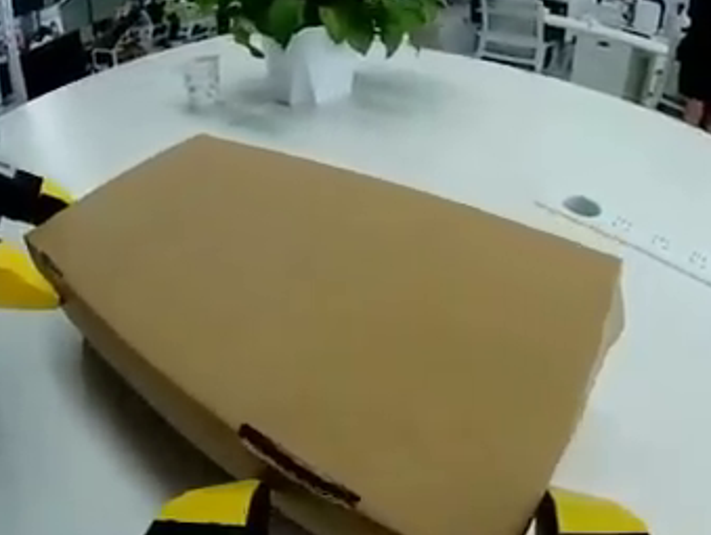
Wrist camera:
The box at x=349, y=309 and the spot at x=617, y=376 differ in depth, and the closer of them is the box at x=349, y=309.
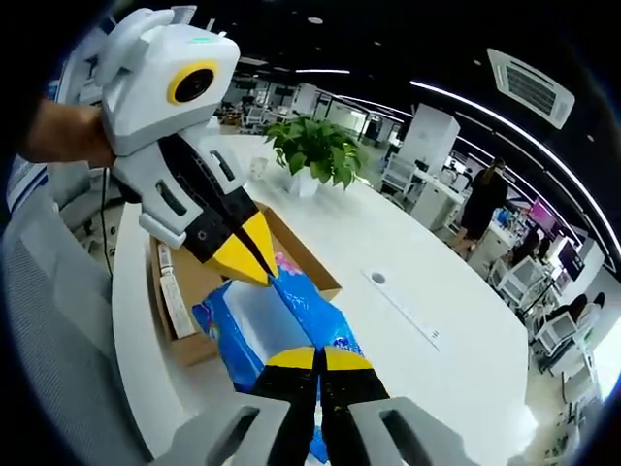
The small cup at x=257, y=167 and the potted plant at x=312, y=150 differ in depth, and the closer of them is the potted plant.
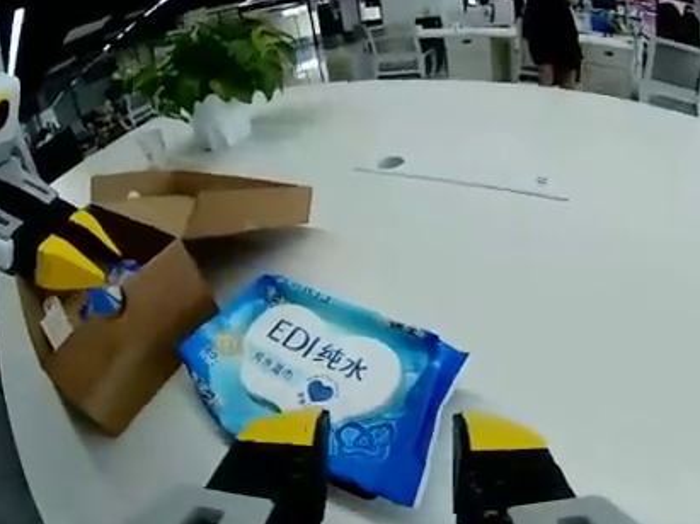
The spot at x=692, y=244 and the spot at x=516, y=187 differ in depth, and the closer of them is the spot at x=692, y=244.
